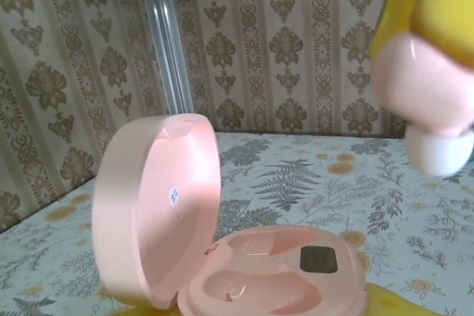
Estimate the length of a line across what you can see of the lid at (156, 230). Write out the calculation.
True span ≈ 3.6 cm
Edges: (156, 117), (156, 308)
Apparent span = 308 − 117 = 191 px
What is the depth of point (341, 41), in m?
0.648
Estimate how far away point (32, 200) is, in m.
0.528
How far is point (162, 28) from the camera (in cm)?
73.9
